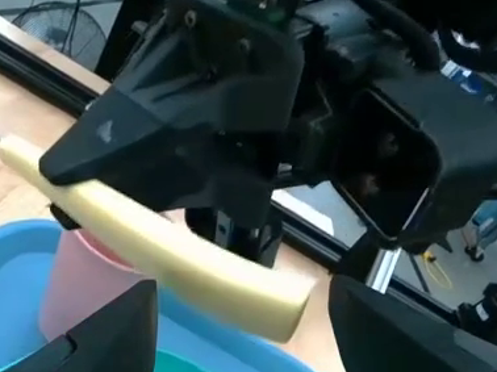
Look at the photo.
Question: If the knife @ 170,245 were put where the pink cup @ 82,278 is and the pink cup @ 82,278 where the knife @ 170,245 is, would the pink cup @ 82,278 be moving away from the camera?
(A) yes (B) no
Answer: B

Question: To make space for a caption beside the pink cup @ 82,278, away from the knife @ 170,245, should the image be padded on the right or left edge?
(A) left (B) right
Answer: A

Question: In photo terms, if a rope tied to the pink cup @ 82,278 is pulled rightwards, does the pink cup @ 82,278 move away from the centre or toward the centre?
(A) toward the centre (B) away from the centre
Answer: A

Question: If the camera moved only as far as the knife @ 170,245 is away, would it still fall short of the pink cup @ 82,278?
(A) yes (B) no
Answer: A

